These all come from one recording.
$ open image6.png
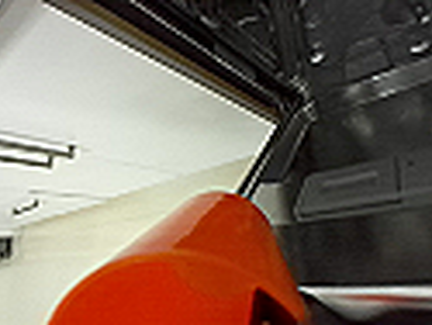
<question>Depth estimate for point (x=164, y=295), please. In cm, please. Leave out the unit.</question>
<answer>12.2</answer>
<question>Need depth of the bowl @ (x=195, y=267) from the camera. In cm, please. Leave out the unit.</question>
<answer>11.4</answer>
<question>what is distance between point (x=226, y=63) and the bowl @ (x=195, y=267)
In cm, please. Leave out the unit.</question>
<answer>54.6</answer>
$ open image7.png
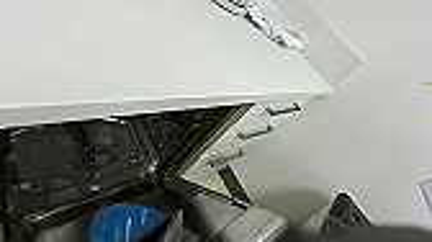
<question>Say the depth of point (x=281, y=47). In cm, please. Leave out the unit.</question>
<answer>105.5</answer>
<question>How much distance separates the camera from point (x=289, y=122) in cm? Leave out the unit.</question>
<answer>129.6</answer>
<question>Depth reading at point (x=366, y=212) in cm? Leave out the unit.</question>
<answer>114.1</answer>
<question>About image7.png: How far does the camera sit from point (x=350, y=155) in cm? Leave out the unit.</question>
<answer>114.4</answer>
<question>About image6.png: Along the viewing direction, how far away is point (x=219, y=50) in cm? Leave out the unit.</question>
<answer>60.3</answer>
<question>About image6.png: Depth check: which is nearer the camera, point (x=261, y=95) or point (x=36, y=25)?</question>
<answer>point (x=36, y=25)</answer>
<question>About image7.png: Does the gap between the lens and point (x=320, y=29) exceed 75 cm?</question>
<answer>yes</answer>
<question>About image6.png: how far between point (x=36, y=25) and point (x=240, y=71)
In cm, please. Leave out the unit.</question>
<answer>36.4</answer>
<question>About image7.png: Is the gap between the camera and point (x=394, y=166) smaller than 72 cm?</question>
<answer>no</answer>
